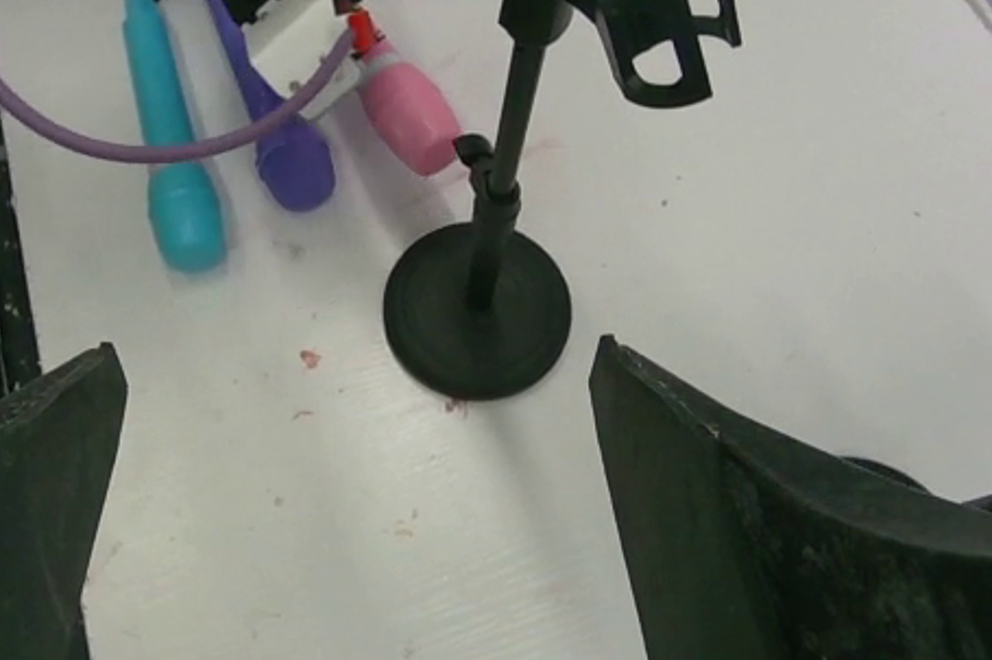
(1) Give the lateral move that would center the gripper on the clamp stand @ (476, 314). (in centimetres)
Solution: 5.9 centimetres right.
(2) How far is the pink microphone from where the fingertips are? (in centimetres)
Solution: 36.9 centimetres.
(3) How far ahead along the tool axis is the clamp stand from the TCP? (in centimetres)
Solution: 22.6 centimetres.
